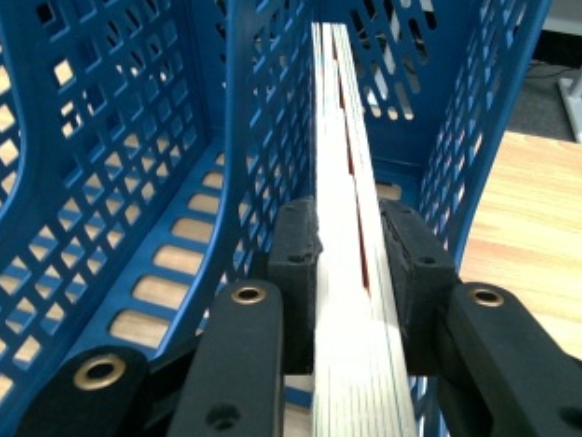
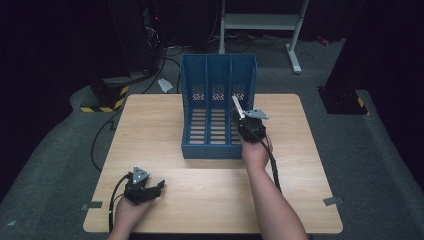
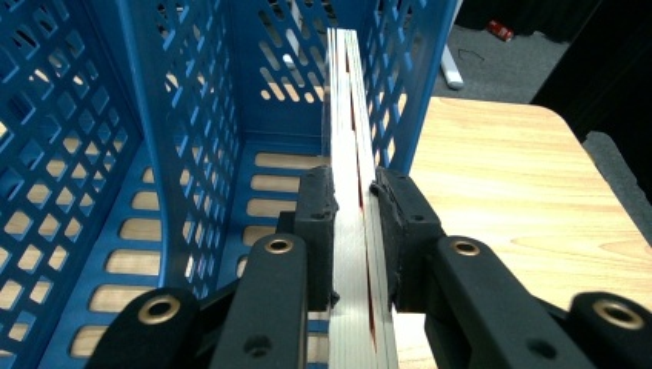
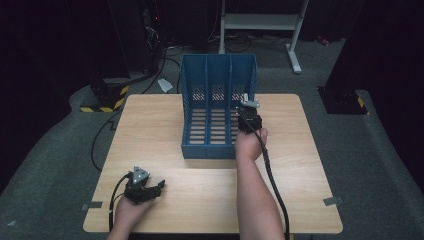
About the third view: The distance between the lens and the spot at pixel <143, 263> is 21.3cm.
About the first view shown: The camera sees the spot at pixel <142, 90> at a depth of 22.3cm.
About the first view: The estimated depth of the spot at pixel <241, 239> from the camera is 17.4cm.
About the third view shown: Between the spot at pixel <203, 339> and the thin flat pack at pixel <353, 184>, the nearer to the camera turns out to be the spot at pixel <203, 339>.
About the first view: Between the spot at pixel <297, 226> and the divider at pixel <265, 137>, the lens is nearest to the spot at pixel <297, 226>.
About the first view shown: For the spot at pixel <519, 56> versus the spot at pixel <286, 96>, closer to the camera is the spot at pixel <519, 56>.
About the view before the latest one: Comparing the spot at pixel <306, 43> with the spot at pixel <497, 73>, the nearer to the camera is the spot at pixel <306, 43>.
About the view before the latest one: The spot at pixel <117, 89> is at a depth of 23.0cm.
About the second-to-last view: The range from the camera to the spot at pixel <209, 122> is 16.8cm.
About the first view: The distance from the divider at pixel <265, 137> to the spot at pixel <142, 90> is 9.1cm.
